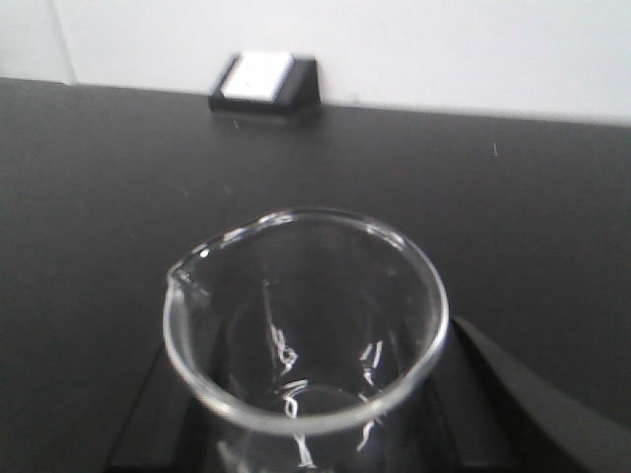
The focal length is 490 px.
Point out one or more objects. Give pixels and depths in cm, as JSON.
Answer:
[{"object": "socket box", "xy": [264, 83], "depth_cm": 72.1}, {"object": "white wall", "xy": [444, 38], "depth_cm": 60.2}]

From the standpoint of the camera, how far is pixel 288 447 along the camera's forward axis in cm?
7.8

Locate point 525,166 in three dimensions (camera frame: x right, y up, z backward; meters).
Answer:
(0.218, 0.054, -0.508)

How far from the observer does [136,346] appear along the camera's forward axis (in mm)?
309

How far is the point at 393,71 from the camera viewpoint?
657 mm

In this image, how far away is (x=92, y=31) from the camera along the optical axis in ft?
2.96

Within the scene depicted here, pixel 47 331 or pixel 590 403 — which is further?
pixel 47 331

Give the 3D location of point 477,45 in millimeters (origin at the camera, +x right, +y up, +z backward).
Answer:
(194, 206, -587)

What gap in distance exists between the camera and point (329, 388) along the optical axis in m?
0.13

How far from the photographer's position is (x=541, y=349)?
11.01 inches

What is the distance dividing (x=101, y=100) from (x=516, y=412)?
0.94 metres

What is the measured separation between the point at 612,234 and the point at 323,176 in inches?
10.59

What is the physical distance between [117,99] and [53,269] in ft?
1.84

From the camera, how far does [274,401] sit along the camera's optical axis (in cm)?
12.6

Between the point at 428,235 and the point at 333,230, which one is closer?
the point at 333,230

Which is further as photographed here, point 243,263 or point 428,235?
point 428,235

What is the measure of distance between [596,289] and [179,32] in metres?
0.72

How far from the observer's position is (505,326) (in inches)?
11.75
